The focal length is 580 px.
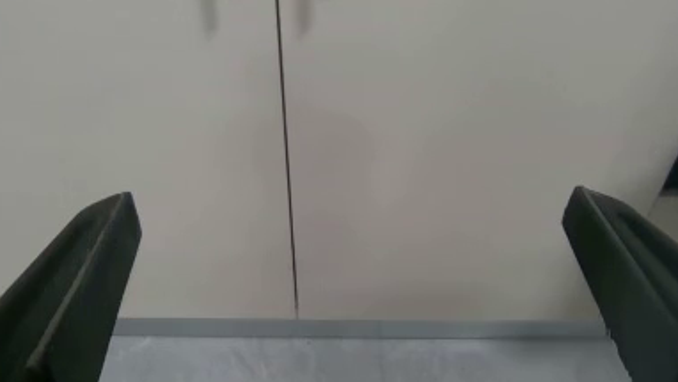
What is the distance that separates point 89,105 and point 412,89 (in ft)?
1.035

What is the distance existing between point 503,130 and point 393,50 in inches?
5.67

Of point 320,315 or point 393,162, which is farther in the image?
point 320,315

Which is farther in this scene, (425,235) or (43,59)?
(425,235)

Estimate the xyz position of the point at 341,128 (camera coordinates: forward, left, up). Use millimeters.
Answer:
(582, -1, 61)

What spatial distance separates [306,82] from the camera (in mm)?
549

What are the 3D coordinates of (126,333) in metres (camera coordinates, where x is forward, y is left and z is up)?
(0.884, 0.339, -0.226)

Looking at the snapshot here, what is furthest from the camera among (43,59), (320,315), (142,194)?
(320,315)

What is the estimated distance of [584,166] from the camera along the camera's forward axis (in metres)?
0.617

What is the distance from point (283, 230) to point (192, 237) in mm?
109

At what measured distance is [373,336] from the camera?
2.937ft

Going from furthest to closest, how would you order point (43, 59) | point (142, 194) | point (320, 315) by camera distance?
point (320, 315) → point (142, 194) → point (43, 59)

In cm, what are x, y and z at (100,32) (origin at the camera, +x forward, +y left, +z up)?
(51.5, 21.5, 14.1)

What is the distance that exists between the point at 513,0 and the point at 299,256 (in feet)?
1.206

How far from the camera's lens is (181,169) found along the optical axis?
0.612 m

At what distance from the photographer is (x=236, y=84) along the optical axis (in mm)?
548

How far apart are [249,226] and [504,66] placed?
0.324m

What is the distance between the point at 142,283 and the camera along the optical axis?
2.390ft

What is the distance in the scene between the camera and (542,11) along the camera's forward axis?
1.678 ft

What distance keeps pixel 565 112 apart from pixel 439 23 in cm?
16.1

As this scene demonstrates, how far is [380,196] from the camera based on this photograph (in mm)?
639

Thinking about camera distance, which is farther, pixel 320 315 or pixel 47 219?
pixel 320 315

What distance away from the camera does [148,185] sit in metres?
0.626
